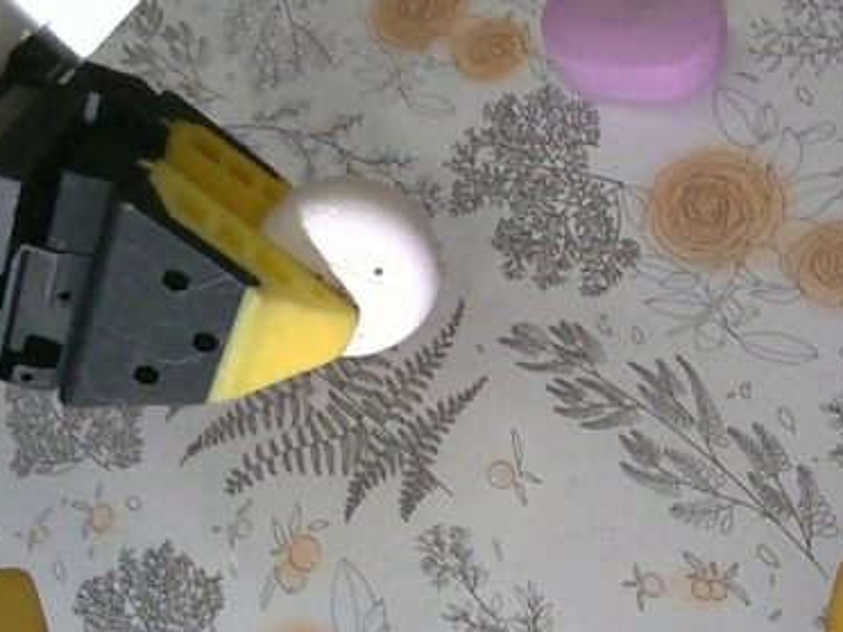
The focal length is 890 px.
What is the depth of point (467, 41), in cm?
33.6
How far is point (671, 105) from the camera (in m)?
0.293
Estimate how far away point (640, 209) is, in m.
0.282
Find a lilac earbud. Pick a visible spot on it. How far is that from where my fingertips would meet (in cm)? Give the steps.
Where the fingertips would meet: pixel (437, 608), depth ≈ 9.3 cm
Lilac earbud: pixel (635, 35), depth ≈ 27.8 cm
Ahead = object depth − fingertip depth = 27.8 − 9.3 = 18.5 cm
Right of the fingertips ≈ 6.5 cm
Down from the fingertips ≈ -11.0 cm
Straight-line distance = √(ahead² + right² + down²) = √(18.5² + 6.5² + (-11.0)²) = 22.5 cm
